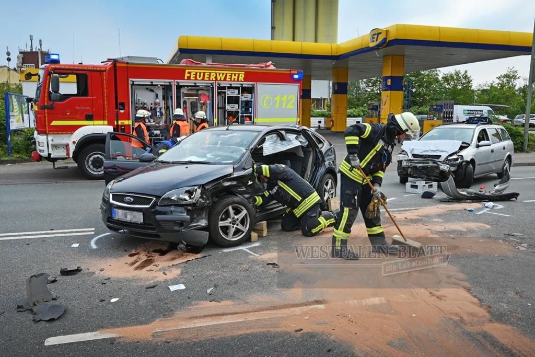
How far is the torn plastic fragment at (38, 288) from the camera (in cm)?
428.1
